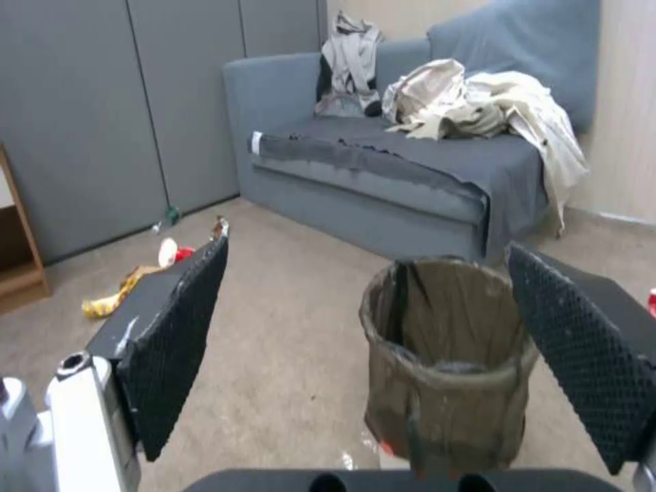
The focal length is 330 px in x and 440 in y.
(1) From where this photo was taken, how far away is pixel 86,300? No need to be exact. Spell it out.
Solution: One hundred sixteen centimetres
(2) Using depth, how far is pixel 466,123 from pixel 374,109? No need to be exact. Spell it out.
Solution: Sixty-five centimetres
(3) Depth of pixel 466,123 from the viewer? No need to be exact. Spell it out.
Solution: One hundred fifteen centimetres
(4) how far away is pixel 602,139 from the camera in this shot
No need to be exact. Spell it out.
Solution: One hundred twenty-seven centimetres
